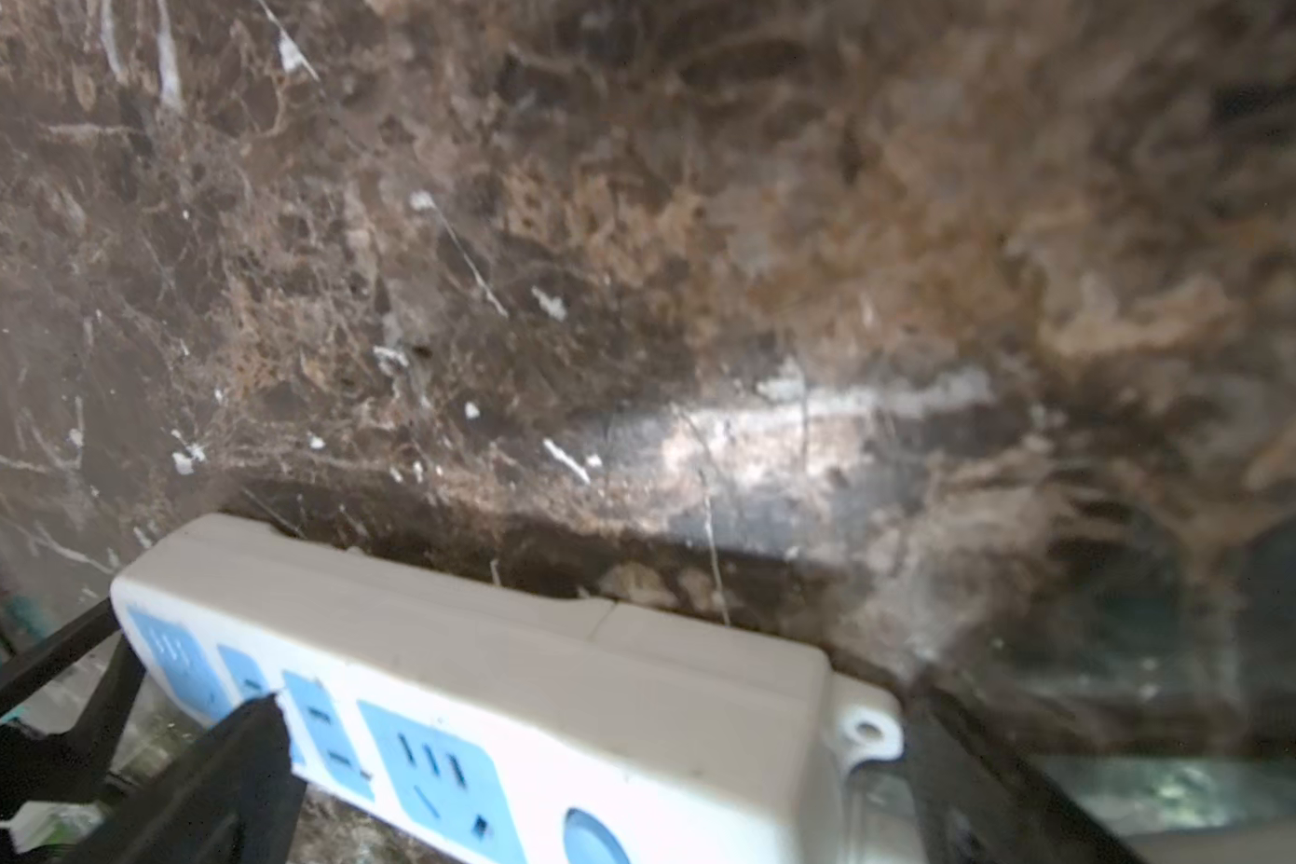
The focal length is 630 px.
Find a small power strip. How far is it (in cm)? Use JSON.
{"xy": [620, 753], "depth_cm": 9.2}
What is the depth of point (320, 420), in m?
0.142
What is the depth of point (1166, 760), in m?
0.083
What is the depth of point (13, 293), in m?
0.190
